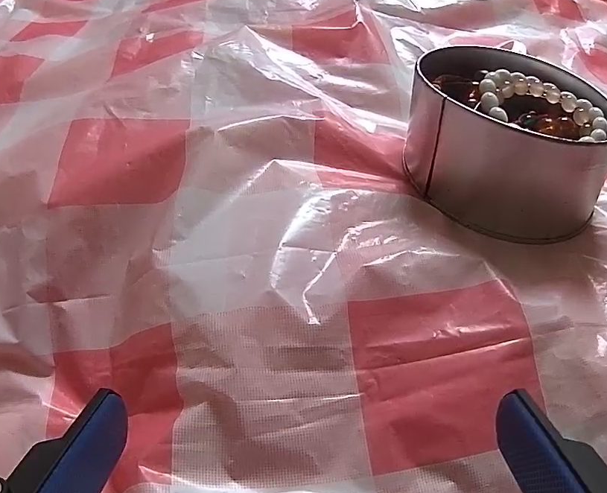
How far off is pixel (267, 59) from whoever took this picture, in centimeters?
23.4 cm
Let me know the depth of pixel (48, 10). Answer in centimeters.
34.2 cm
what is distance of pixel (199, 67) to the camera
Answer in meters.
0.225 m
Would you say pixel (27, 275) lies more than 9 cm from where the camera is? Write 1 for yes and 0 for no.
1
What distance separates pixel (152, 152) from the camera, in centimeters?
18.0 cm
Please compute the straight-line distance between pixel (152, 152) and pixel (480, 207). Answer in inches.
5.3 in
